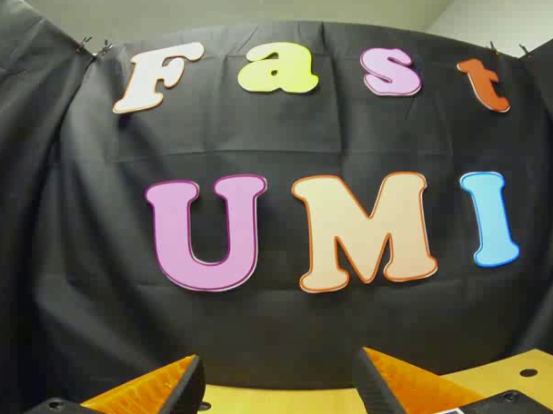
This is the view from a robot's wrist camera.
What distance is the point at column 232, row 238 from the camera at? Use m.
About 0.659 m.
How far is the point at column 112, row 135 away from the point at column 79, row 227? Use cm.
About 32.5 cm.
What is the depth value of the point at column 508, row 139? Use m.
About 0.707 m.
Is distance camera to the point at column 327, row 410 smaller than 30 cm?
Nope.
